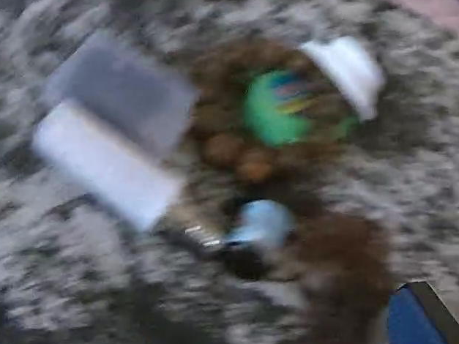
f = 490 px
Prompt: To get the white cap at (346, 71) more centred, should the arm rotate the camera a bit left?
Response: no

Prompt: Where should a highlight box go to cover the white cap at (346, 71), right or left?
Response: right

